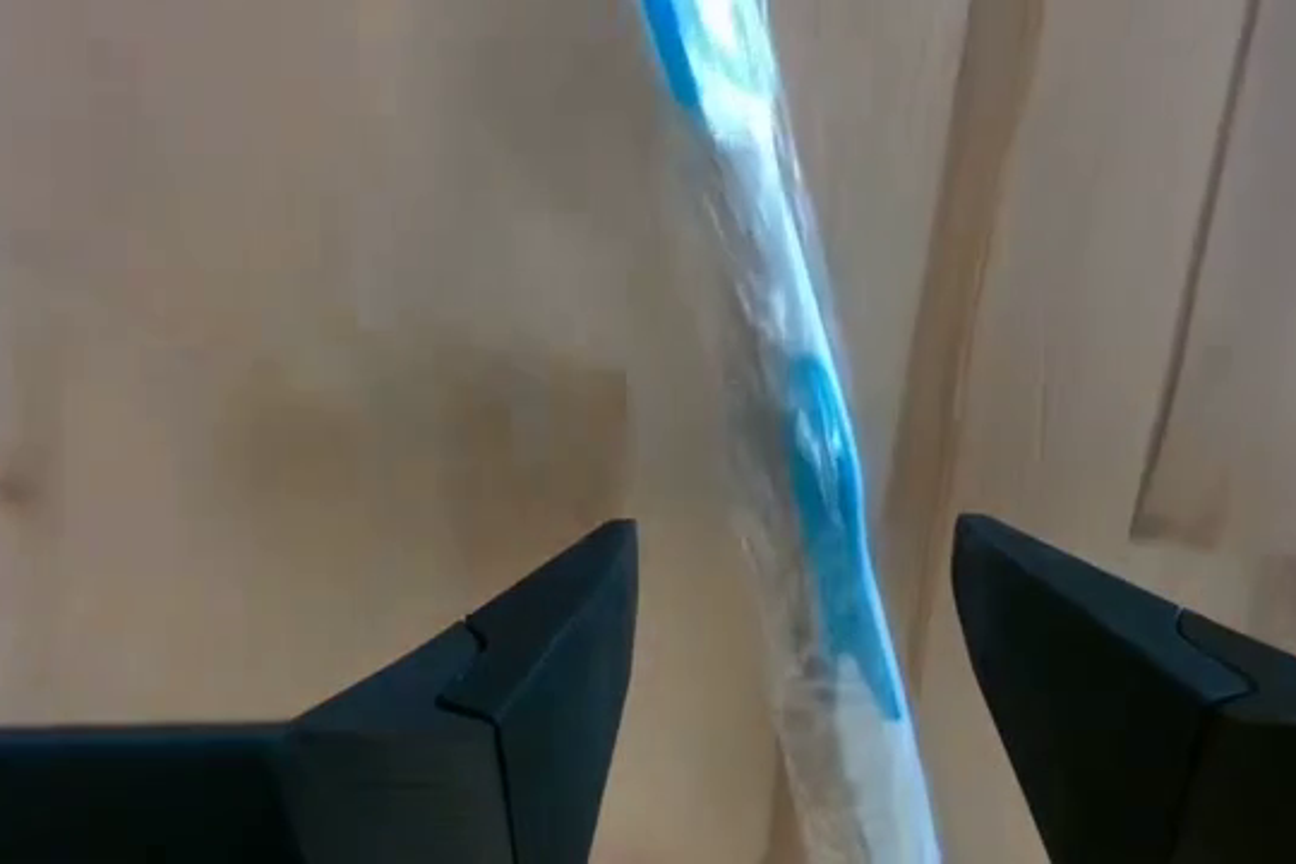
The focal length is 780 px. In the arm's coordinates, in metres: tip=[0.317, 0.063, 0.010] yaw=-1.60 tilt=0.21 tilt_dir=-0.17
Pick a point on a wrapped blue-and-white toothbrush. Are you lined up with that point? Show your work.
Wrapped blue-and-white toothbrush: at (778, 457)
Where the gripper would land: (796, 514)
Offset right in the picture ≈ -0.003 m
Offset up in the picture ≈ 0.010 m
Picture right, in the arm's axes = (cos(yaw), sin(yaw)) = (cos(-1.60), sin(-1.60)) = (-0.029, -1.000)
Picture up, in the arm's axes = (-sin(yaw), cos(yaw)) = (1.000, -0.029)
Move = offset right * picture right + offset up * picture up = -0.003 * (-0.029, -1.000) + 0.010 * (1.000, -0.029) = (0.010, 0.003) m
Target = tip + move = (0.317, 0.063) + (0.010, 0.003) = (0.327, 0.066) m
Length of the move = sqrt(0.010^2 + 0.003^2) = 0.010 m
Lined up (within 0.02 m)? 0.010 < 0.02, so yes
